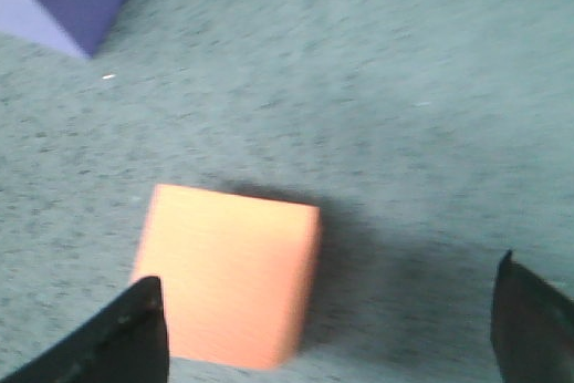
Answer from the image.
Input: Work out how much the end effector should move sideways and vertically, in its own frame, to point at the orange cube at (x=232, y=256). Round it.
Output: left by 0.03 m / down by 0.03 m
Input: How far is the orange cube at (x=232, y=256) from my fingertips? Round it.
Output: 0.08 m
